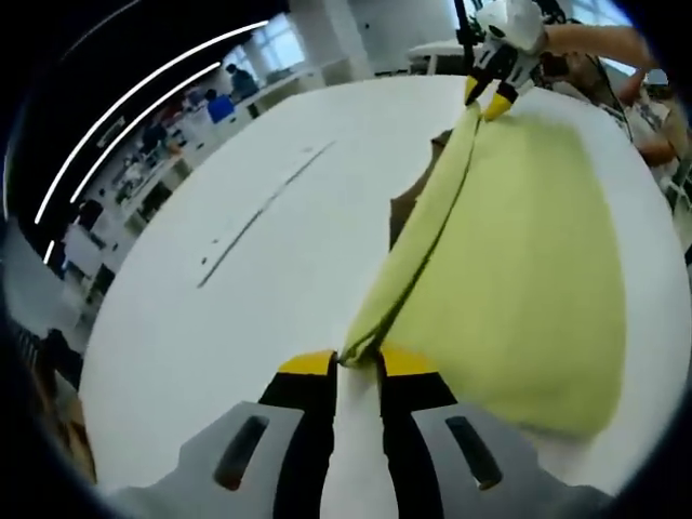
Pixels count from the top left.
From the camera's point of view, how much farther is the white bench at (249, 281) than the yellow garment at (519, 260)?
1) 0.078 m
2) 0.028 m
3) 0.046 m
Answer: 1
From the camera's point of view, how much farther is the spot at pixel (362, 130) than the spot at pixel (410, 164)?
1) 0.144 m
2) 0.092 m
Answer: 2
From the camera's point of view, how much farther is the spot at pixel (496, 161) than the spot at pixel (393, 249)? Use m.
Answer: 0.027 m.
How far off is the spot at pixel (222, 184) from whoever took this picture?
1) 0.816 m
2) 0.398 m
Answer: 2
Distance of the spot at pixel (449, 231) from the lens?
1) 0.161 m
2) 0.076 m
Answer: 1
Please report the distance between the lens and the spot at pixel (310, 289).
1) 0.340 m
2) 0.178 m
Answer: 2
